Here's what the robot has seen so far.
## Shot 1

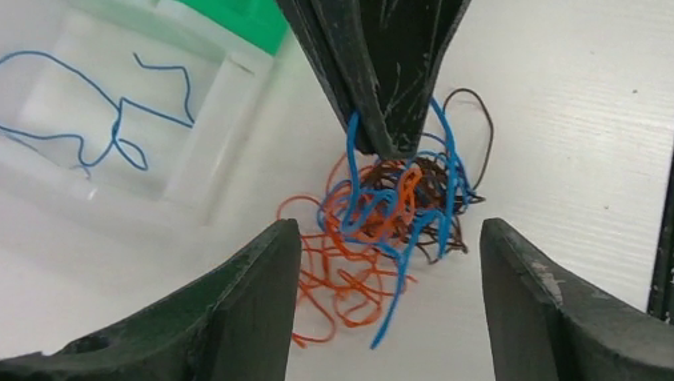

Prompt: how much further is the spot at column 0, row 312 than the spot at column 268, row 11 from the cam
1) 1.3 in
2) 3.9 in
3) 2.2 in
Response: 3) 2.2 in

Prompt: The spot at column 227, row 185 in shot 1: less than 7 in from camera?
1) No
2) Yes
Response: 1) No

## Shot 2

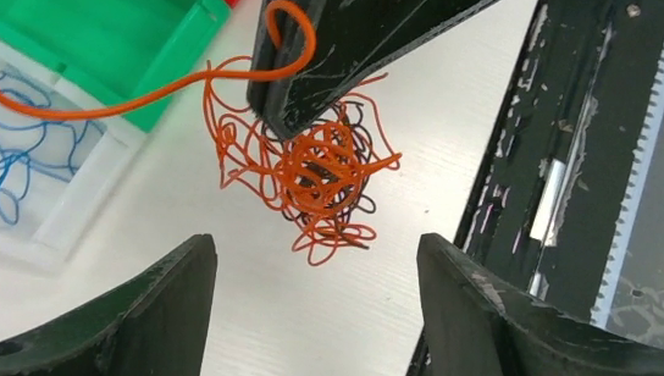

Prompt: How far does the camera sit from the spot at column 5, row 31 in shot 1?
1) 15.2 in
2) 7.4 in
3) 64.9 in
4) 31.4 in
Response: 1) 15.2 in

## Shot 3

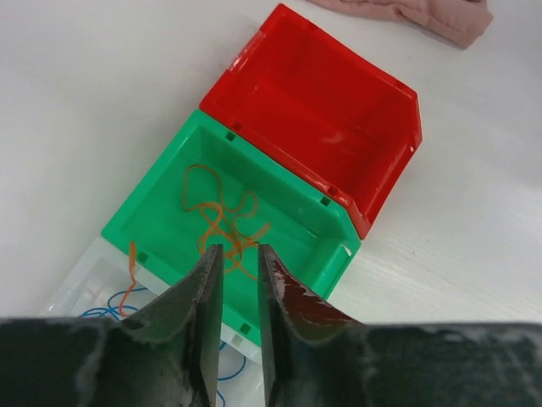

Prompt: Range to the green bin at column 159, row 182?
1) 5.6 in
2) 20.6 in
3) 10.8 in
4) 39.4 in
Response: 3) 10.8 in

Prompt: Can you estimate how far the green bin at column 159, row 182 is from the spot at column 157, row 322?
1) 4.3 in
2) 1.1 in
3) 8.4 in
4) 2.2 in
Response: 3) 8.4 in

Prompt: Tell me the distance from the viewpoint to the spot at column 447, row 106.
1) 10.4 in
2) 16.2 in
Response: 2) 16.2 in

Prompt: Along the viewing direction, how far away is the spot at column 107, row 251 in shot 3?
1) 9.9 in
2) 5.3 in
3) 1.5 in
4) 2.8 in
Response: 1) 9.9 in

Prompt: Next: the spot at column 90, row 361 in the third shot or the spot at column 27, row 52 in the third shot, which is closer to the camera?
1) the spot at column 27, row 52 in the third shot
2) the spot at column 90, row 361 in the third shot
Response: 2) the spot at column 90, row 361 in the third shot

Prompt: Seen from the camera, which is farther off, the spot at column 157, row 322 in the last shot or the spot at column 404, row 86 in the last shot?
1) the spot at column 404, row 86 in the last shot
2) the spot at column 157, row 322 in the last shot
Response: 1) the spot at column 404, row 86 in the last shot

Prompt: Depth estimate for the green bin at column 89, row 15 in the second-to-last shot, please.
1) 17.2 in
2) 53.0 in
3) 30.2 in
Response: 1) 17.2 in

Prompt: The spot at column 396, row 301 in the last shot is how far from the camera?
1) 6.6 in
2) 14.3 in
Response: 2) 14.3 in

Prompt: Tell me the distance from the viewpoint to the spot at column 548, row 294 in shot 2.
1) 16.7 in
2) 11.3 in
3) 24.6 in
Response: 1) 16.7 in

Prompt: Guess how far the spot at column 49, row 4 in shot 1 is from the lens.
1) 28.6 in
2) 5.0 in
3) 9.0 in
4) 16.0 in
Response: 4) 16.0 in

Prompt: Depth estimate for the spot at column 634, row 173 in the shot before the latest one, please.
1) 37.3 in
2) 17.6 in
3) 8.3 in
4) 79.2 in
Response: 2) 17.6 in

